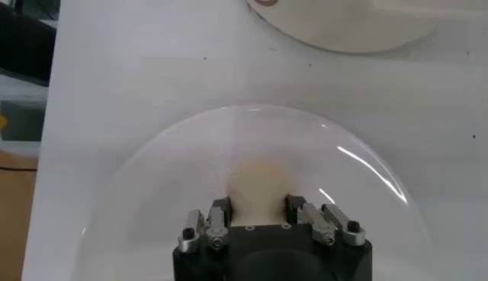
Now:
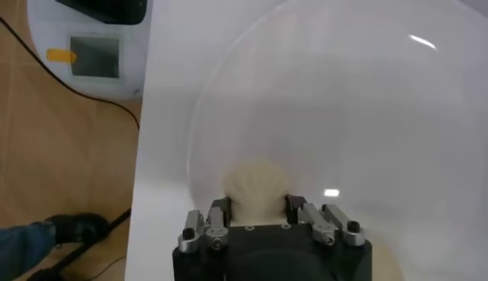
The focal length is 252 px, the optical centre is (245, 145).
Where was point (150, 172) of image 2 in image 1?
out of view
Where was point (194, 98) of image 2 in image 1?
[88, 212]
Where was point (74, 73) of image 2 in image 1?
[3, 139]
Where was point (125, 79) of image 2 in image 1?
hidden
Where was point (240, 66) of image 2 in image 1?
[133, 182]
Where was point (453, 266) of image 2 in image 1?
out of view
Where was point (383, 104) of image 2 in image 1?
hidden
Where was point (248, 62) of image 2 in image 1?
[140, 177]
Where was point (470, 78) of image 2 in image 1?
[355, 179]
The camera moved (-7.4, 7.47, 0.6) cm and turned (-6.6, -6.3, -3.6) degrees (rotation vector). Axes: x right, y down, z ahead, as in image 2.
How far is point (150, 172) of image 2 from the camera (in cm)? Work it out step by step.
In image 1: out of view, so can't triangulate
Depth by eye ≈ 25.7 cm
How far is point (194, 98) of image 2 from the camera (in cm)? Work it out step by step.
In image 1: (88, 212)
Lens distortion: small
Without the rotation = (88, 212) rotated by (6.6, 6.3, 3.6) degrees = (124, 170)
Disparity in y = 170 − 98 = 72 px
Pixels from centre = 170 − 145 = 25 px
Depth = (focal length × move down − pixels from centre × move ahead) ÷ disparity = (252 × 7.47 − 25 × 0.6) ÷ 72 = (1882.44 − 15) ÷ 72 = 1867.44 ÷ 72 = 25.9 cm
